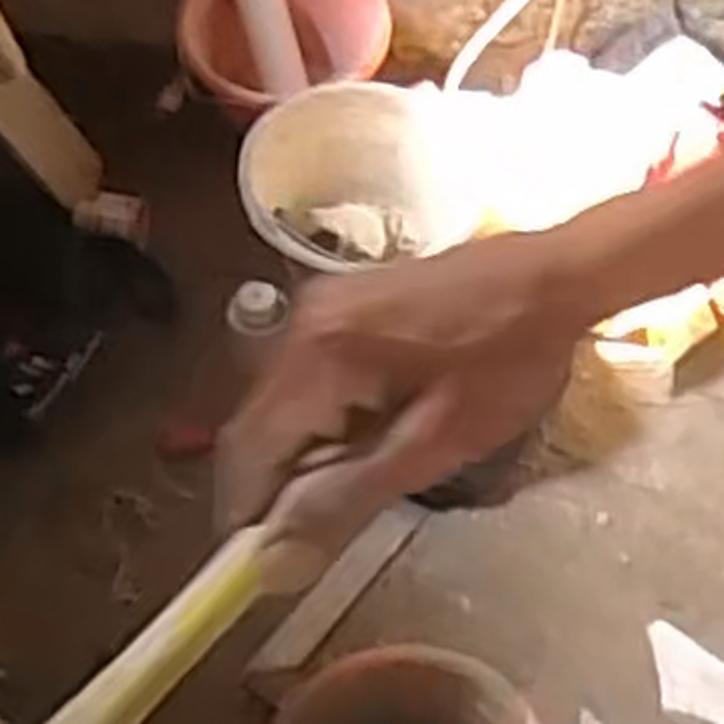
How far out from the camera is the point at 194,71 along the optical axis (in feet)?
5.593

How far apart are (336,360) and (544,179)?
135.0 cm

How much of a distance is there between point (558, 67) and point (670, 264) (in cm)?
136.6

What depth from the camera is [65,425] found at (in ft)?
5.067

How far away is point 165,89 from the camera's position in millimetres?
1813

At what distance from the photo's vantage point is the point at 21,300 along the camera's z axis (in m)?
1.606

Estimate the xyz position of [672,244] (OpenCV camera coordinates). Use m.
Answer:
(0.096, -0.036, 0.433)

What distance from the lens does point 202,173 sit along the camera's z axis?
1856 mm

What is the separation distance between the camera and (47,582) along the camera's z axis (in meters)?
1.474

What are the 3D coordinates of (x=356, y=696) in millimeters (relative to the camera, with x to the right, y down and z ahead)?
(-2, 281, 1254)

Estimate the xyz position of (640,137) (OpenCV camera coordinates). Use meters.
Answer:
(0.350, -0.281, 1.744)

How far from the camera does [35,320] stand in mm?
1612

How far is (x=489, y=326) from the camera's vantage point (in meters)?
0.431

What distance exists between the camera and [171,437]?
1.559m

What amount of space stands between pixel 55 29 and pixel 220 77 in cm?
29.6
